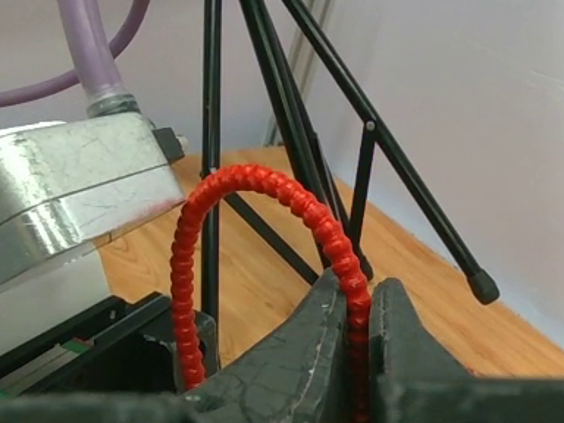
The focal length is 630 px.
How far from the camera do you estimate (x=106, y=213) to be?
0.128m

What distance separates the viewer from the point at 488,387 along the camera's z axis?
0.110 ft

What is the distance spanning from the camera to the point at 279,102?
0.501 meters

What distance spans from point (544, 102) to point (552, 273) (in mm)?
186

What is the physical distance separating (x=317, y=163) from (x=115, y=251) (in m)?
0.201

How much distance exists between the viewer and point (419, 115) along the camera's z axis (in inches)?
30.02

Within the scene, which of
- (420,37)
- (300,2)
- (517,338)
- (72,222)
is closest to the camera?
(72,222)

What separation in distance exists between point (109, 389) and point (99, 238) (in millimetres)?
59

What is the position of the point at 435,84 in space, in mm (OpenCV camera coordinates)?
(185, -153, 739)

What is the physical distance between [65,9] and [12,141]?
0.058 m

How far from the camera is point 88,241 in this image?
12.5 cm

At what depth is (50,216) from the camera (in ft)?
0.393

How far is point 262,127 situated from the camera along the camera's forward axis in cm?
90.4

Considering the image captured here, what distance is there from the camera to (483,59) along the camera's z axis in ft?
2.241

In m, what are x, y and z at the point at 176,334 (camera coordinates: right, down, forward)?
(-0.026, 0.031, 0.167)

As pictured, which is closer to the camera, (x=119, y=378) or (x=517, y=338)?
(x=119, y=378)

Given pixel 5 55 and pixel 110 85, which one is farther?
pixel 5 55

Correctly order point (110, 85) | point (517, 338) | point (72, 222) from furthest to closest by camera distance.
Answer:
point (517, 338) > point (110, 85) > point (72, 222)

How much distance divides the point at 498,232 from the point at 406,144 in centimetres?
16.7

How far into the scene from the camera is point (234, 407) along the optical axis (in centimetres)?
7.5

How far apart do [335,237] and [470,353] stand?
50.9 cm

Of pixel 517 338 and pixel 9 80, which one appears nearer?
pixel 517 338

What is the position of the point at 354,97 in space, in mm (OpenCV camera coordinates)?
(55, -84, 465)
